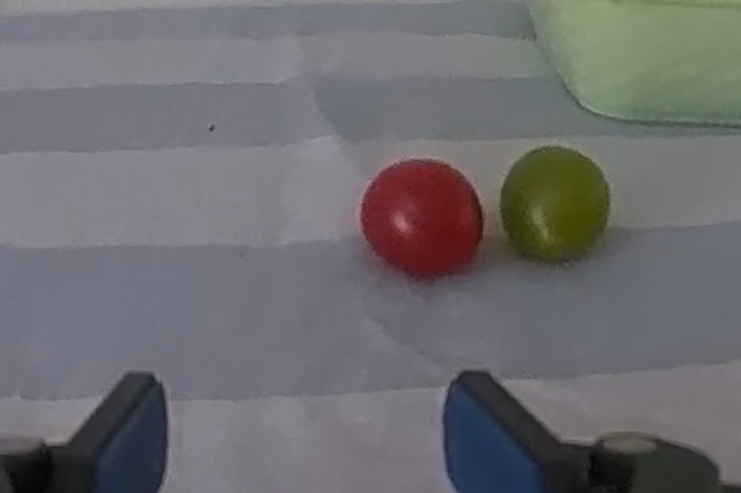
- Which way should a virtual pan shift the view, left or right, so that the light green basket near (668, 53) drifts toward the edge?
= left
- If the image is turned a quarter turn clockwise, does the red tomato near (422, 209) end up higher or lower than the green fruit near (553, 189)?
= higher
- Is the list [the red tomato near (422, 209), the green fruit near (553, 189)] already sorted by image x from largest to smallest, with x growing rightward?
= no
